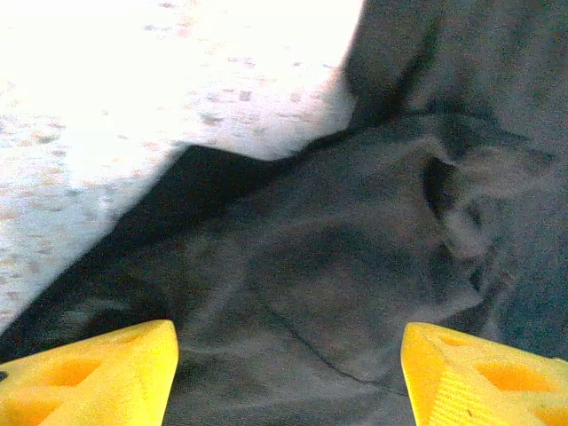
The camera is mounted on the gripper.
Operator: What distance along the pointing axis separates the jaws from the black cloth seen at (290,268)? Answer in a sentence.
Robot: The approach depth from the fingertips to the black cloth seen at (290,268) is about 3.3 cm.
